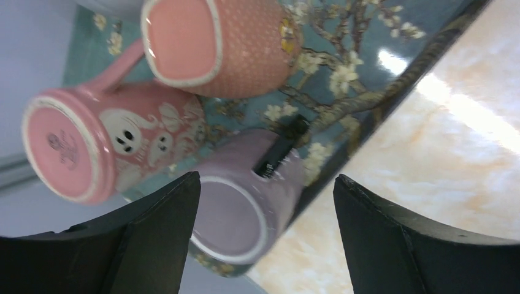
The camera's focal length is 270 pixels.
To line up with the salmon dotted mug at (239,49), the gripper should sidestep left.
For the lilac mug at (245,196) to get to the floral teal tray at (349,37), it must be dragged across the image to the right.
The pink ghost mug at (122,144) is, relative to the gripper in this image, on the left.
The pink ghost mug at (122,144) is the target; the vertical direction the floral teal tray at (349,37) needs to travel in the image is down.
